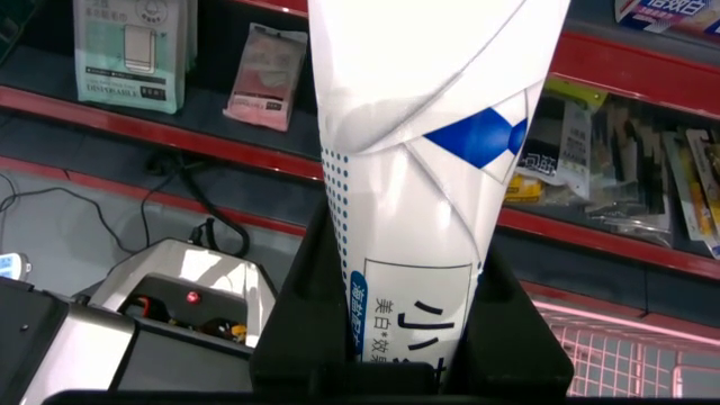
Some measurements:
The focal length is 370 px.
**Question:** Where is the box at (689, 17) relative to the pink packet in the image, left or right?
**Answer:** Right.

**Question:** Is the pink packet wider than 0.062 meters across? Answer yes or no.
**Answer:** Yes.

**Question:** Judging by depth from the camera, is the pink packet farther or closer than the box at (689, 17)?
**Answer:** Farther.

